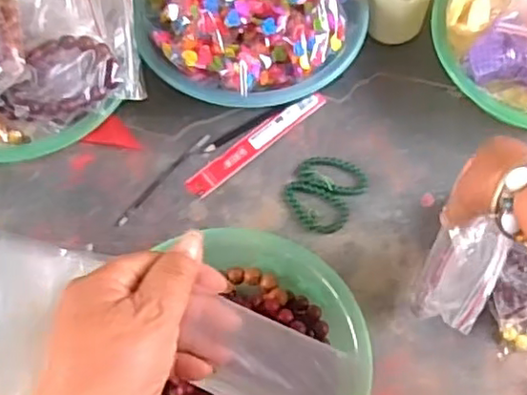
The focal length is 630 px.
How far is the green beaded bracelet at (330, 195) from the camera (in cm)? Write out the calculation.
Endpoints: (346, 161), (304, 229)
True span ≈ 8.2 cm
Span in the image = sqrt((346 - 304)^2 + (229 - 161)^2) = 80 px
Distance = focal length * true span / span in the image = 630 * 8.2 / 80 = 64.6 cm
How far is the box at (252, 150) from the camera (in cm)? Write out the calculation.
Endpoints: (190, 192), (319, 94)
True span ≈ 17.2 cm
Span in the image = sqrt((319 - 190)^2 + (192 - 94)^2) = 162 px
Distance = focal length * true span / span in the image = 630 * 17.2 / 162 = 66.9 cm
